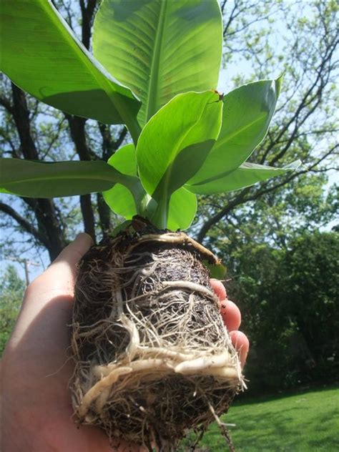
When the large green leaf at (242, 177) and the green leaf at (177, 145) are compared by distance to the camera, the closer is the green leaf.
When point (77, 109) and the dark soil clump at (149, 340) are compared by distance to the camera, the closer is the dark soil clump at (149, 340).
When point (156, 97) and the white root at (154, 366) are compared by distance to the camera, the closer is the white root at (154, 366).
